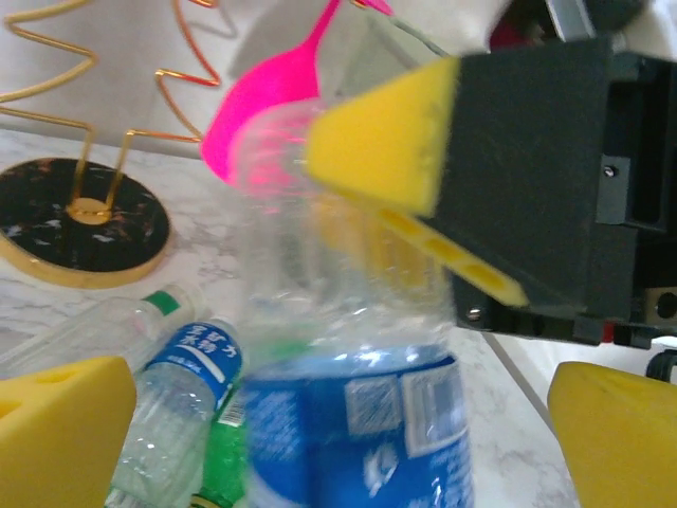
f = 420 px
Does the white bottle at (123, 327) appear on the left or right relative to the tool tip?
Left, I think.
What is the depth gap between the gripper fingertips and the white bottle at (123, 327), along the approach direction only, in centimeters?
That'd be 16.2 cm.
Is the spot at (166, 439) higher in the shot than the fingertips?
No.
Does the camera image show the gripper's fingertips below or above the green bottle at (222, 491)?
The gripper's fingertips appear above the green bottle at (222, 491) in the camera image.
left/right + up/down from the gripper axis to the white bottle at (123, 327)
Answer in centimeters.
Move the gripper 15.9 cm left and 12.2 cm down.
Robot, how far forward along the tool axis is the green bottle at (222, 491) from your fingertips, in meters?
About 0.096 m along the axis.
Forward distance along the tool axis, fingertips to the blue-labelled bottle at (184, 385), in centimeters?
Roughly 13.5 cm ahead of the tips.
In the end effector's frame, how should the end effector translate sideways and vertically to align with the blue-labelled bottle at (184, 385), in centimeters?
Go 11.1 cm left and 15.1 cm down.
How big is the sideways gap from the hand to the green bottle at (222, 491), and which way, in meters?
About 0.082 m left.
